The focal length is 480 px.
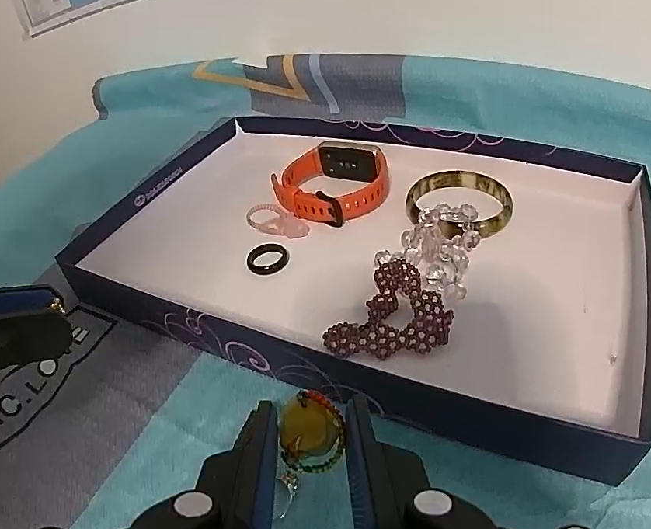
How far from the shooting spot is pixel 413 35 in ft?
1.221

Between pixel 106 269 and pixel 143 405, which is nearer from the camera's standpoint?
pixel 143 405

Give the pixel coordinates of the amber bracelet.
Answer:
(310, 433)

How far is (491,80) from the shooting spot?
34.5 cm

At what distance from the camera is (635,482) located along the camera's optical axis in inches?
5.19

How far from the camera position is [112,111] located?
571mm

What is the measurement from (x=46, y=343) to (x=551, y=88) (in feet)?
1.197

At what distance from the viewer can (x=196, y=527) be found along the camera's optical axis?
0.227 ft

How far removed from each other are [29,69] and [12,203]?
43.7 cm

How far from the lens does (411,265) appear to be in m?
0.212

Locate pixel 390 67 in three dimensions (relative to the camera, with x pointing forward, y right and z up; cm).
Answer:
(38.3, 5.6, 17.0)

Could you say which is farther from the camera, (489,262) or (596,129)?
(596,129)

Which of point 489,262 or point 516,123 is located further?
point 516,123

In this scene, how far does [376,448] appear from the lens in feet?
0.311

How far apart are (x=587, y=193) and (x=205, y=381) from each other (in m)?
0.240

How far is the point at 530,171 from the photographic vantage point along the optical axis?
27.0cm

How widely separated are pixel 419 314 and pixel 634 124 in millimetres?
253

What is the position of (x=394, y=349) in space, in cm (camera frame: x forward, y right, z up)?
(19.6, 2.9, -3.5)
